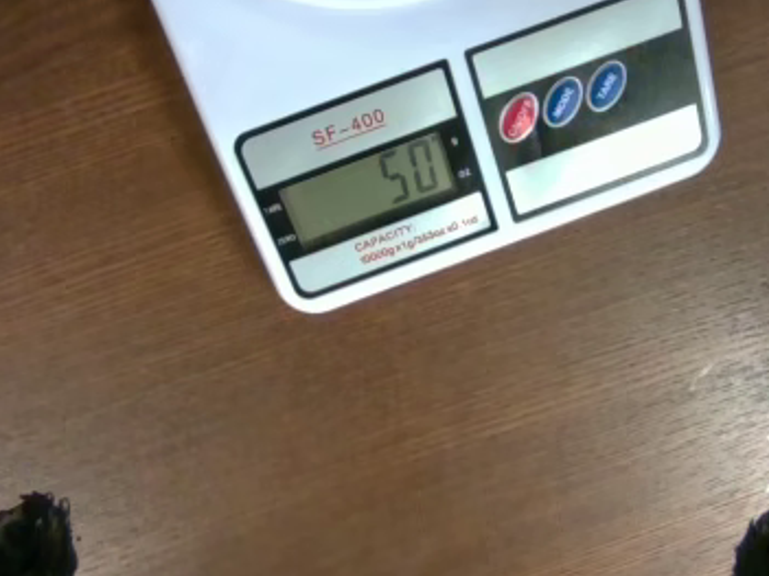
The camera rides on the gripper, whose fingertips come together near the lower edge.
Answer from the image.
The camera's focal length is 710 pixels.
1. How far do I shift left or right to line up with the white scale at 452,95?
Right by 1.1 cm
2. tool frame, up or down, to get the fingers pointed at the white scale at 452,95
Up
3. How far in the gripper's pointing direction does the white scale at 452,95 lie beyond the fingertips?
Approximately 14.9 cm
